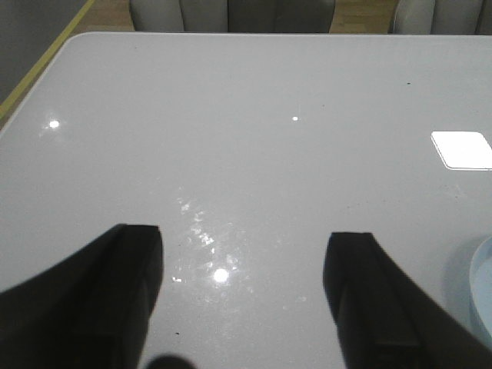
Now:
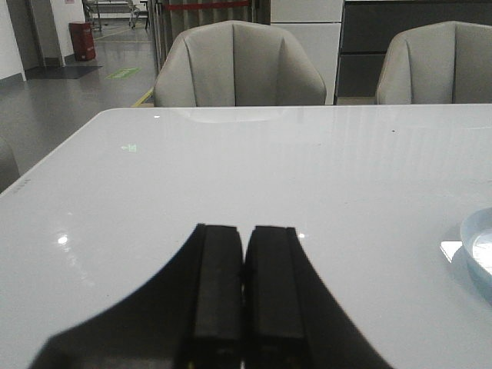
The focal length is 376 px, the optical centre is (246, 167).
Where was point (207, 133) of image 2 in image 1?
[196, 78]
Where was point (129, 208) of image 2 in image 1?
[112, 203]
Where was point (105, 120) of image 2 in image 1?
[77, 51]
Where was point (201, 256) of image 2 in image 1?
on the gripper
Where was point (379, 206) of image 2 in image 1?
[382, 207]
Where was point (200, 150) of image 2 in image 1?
[188, 108]
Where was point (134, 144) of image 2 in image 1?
[112, 95]
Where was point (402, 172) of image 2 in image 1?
[411, 153]
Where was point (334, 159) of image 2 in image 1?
[338, 129]
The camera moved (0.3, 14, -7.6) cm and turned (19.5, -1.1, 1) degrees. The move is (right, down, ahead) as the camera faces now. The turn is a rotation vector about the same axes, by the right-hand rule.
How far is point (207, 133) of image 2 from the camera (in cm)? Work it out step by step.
Same point in image 1: (196, 78)
Lens distortion: small
Without the rotation = (196, 78) rotated by (-19.5, 1.1, -1) degrees = (204, 209)
Disparity in y = 209 − 133 = 76 px
Pixels from centre = 209 − 167 = 42 px
Depth = (focal length × move down − pixels from centre × move ahead) / disparity = (376 × 14 − 42 × (-7.6)) / 76 = (5264 − (-319.2)) / 76 = 5583.2 / 76 = 73.5 cm
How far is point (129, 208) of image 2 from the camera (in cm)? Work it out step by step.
Same point in image 1: (112, 203)
Lens distortion: small
Without the rotation = (112, 203) rotated by (-19.5, 1.1, -1) degrees = (109, 344)
Disparity in y = 344 − 208 = 136 px
Pixels from centre = 344 − 167 = 177 px
Depth = (focal length × move down − pixels from centre × move ahead) / disparity = (376 × 14 − 177 × (-7.6)) / 136 = (5264 − (-1345.2)) / 136 = 6609.2 / 136 = 48.6 cm
